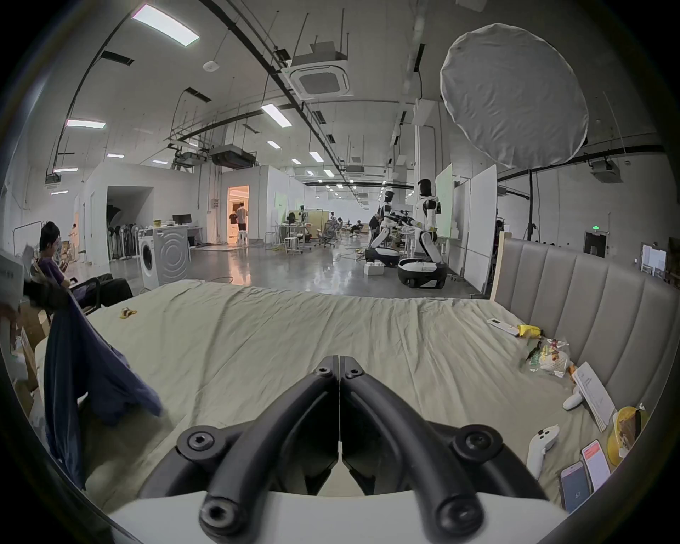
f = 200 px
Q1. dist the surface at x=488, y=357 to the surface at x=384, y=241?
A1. 4.16 m

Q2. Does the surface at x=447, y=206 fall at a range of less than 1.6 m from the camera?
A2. no

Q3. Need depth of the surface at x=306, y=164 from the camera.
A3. 7.25 m

